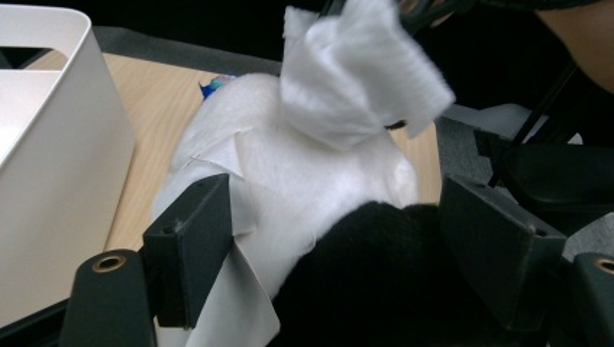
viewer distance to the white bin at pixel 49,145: 8.0in.
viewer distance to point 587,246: 46.2in.
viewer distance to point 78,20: 11.1in.
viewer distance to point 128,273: 2.3in.
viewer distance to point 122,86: 17.5in.
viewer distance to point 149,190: 13.2in.
